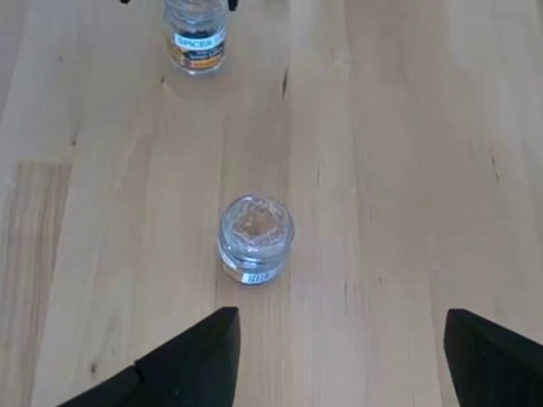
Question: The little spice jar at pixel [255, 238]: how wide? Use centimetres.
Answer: My estimate is 4 cm.

